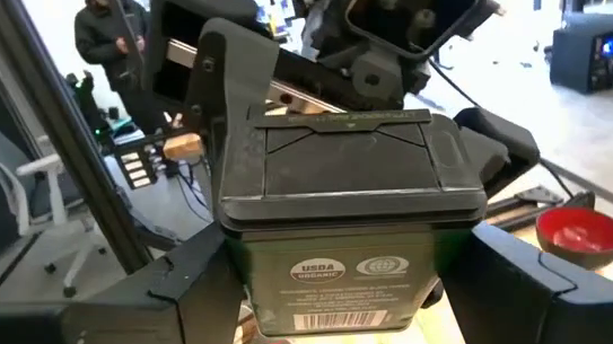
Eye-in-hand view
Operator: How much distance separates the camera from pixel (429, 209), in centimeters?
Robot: roughly 7.5 cm
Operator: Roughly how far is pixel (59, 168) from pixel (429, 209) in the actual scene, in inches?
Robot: roughly 96.3 in
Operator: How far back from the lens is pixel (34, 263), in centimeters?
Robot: roughly 261.2 cm
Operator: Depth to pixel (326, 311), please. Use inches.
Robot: roughly 4.4 in
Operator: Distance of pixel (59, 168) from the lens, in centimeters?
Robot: roughly 207.2 cm
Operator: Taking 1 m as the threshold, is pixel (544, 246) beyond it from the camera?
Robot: no
